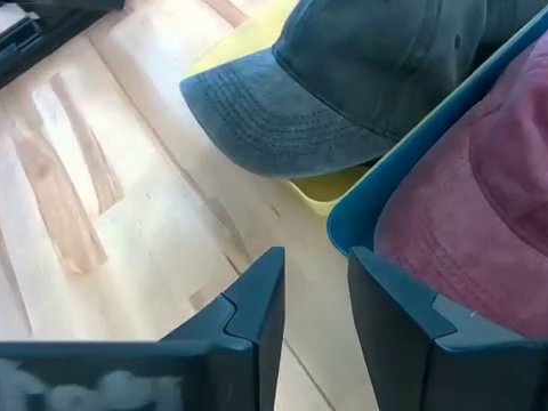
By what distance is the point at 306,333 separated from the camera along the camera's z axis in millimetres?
270

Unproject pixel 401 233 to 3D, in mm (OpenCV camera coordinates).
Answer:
(81, 18, 233)

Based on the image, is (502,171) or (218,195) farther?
(218,195)

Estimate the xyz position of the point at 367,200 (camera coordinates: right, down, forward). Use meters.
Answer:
(0.062, -0.003, 0.243)

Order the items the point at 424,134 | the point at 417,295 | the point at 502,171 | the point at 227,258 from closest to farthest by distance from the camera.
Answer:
the point at 417,295 < the point at 502,171 < the point at 424,134 < the point at 227,258

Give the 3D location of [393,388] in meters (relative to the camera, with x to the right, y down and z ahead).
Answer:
(0.024, 0.037, 0.073)

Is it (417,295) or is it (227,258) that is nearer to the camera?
(417,295)

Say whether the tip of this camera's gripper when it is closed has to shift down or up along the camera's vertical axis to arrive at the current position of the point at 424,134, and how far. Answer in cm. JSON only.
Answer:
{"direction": "up", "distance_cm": 6.4}

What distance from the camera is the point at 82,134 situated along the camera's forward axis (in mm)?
422

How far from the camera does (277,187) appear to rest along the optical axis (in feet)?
1.071

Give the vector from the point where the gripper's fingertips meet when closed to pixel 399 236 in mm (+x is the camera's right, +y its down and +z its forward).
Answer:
(65, 1, 125)

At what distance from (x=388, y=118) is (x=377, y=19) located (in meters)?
0.064

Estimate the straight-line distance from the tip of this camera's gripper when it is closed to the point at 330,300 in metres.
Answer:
0.176

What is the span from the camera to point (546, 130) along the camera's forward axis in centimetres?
18.6

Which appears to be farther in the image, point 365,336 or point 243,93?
point 243,93

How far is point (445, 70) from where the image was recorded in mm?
242

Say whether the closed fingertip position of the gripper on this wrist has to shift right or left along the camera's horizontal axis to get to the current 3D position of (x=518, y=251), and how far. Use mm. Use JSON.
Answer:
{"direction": "right", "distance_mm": 121}

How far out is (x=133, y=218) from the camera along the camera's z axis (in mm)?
355

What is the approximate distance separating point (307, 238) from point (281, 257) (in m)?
0.203

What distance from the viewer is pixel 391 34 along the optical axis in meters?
0.234

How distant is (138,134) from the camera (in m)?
0.399

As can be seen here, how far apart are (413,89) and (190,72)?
0.261 metres

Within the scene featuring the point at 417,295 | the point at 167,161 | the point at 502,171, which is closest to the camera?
the point at 417,295

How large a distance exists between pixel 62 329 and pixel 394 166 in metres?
0.306

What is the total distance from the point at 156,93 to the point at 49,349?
16.56 inches

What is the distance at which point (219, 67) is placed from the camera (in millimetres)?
276

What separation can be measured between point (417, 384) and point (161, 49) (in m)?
0.470
